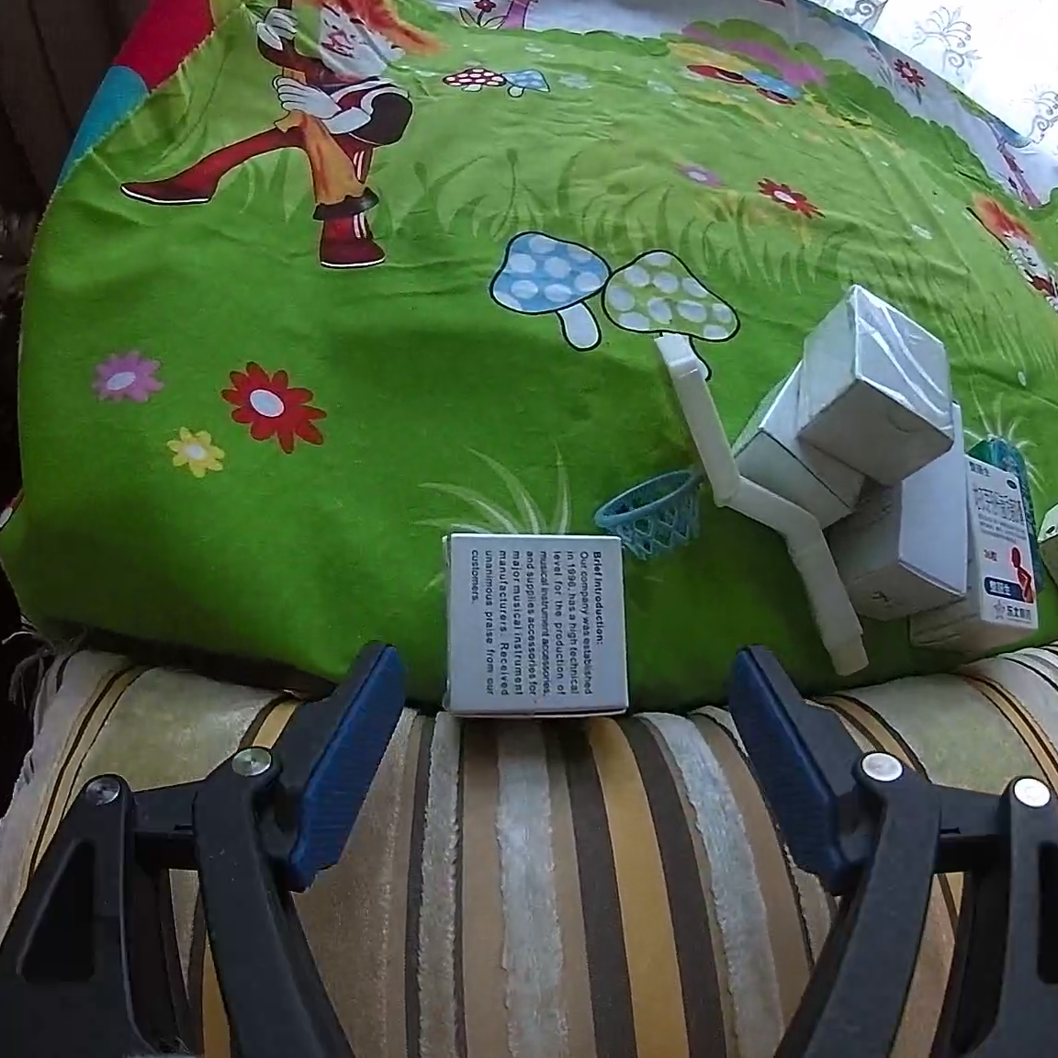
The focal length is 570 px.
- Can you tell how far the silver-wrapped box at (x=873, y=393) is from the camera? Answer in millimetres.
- 136 mm
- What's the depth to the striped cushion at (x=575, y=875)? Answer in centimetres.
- 9.9 cm
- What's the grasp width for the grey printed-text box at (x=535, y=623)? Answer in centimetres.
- 4.0 cm
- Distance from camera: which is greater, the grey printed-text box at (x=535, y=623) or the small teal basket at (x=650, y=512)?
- The small teal basket
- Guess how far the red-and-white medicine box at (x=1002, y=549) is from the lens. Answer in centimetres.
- 16.4 cm
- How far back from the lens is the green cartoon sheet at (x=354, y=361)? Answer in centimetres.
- 18.3 cm
